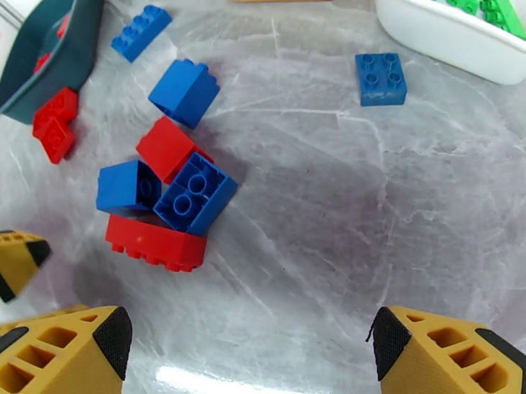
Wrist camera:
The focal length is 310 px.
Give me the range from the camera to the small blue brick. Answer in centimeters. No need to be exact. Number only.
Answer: 18
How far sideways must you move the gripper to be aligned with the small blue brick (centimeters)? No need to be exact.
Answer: 8 right
